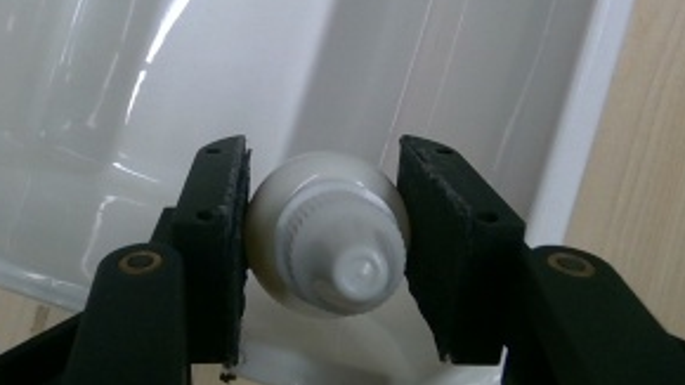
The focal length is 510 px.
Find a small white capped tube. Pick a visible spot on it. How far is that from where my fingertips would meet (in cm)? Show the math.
Where the fingertips would meet: pixel (325, 173), depth ≈ 11.2 cm
Small white capped tube: pixel (327, 244), depth ≈ 8.1 cm
Ahead = object depth − fingertip depth = 8.1 − 11.2 = -3.1 cm
Right of the fingertips ≈ -0.3 cm
Down from the fingertips ≈ 0.9 cm
Straight-line distance = √(ahead² + right² + down²) = √((-3.1)² + (-0.3)² + 0.9²) = 3.2 cm
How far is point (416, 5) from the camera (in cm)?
22.9
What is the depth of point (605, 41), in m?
0.098
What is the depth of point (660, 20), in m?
0.227
